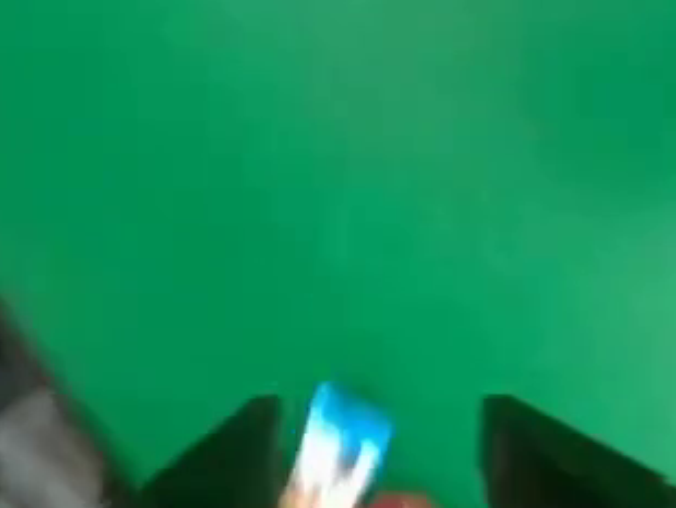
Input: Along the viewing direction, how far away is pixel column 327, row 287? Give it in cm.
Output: 25.2 centimetres
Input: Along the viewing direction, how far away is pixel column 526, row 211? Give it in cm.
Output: 21.6 centimetres
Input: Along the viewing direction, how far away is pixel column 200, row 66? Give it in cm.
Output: 24.7 centimetres
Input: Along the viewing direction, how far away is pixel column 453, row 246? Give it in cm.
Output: 22.8 centimetres
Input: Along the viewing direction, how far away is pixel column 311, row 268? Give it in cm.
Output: 25.2 centimetres
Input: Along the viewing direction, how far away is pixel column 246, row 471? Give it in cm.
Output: 7.7 centimetres
